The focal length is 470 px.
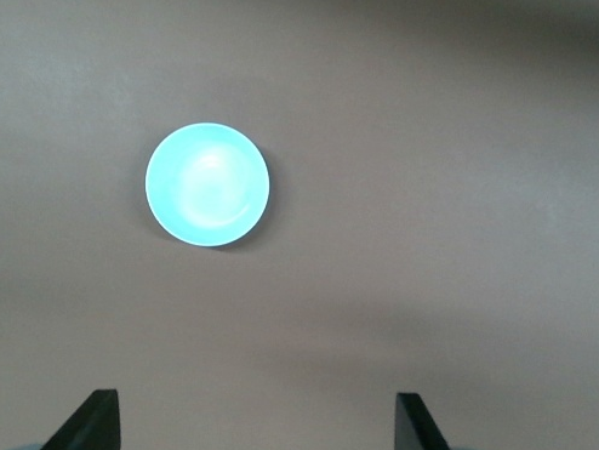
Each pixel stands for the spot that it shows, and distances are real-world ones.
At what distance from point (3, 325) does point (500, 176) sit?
1.853 ft

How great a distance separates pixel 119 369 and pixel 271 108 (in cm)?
32.7

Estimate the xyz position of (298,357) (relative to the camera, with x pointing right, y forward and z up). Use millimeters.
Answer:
(-1, 518, -147)

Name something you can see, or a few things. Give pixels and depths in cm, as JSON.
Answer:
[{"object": "blue bowl", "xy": [206, 183], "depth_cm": 49.0}]

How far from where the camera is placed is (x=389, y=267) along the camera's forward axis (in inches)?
20.37

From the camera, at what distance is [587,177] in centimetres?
52.5

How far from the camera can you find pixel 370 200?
20.13 inches

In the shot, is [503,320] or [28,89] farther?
[503,320]

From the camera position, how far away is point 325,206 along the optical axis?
50.9 cm

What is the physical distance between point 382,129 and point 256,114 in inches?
5.34

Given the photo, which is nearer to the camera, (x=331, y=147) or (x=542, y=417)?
(x=331, y=147)

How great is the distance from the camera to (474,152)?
515 mm

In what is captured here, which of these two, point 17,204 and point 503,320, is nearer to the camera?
point 17,204

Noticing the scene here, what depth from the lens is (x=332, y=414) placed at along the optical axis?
52.5 cm

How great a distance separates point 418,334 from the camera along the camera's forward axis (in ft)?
1.721

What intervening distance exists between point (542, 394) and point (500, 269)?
0.157 m

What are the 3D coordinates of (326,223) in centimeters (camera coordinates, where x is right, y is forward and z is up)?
(2.9, 51.0, 0.1)

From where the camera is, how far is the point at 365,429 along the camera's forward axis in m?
0.528
